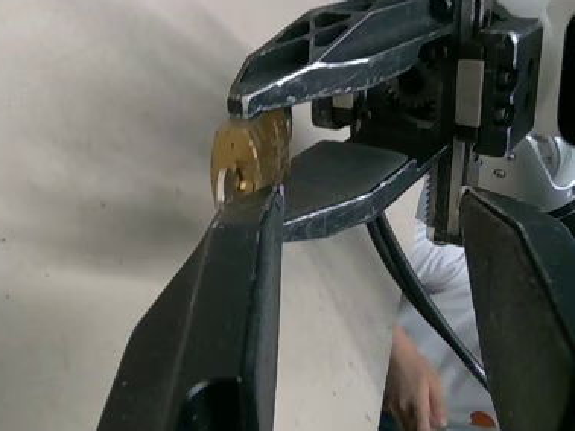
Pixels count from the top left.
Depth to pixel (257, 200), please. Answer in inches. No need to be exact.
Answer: 4 in
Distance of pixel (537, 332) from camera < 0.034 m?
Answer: no
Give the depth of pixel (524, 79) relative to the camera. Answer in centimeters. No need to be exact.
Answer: 15 cm
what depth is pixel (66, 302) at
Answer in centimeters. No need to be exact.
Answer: 16 cm
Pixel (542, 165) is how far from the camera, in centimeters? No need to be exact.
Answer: 27 cm
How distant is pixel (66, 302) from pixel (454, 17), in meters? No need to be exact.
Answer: 0.12 m
